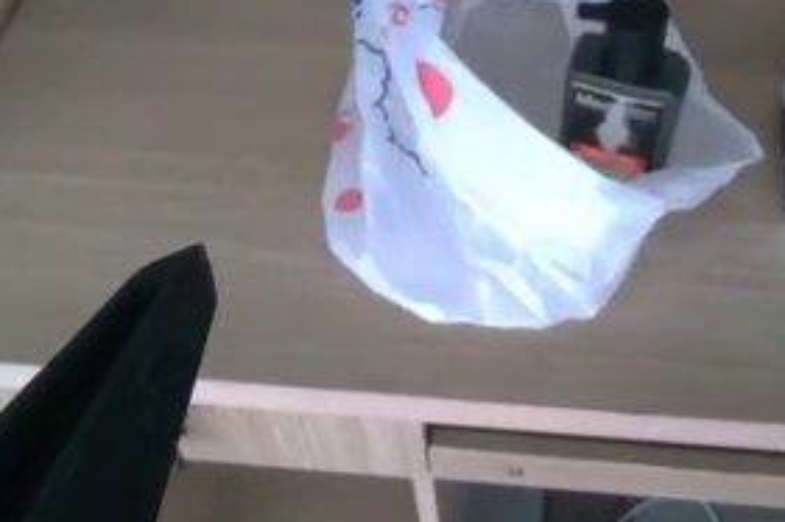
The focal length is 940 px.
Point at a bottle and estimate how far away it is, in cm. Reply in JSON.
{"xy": [627, 73], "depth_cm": 44.4}
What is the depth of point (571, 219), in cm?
41.4
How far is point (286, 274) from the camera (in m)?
0.498
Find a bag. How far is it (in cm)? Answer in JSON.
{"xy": [484, 227], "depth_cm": 43.6}
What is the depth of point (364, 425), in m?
0.525
